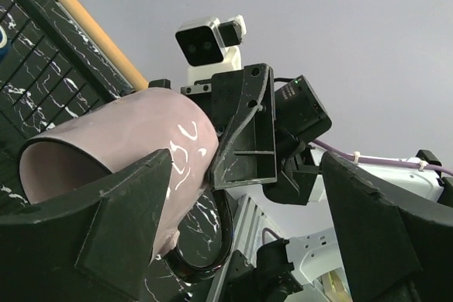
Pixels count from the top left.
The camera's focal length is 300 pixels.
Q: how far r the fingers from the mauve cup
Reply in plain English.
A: The mauve cup lies roughly 7.0 centimeters from the fingertips.
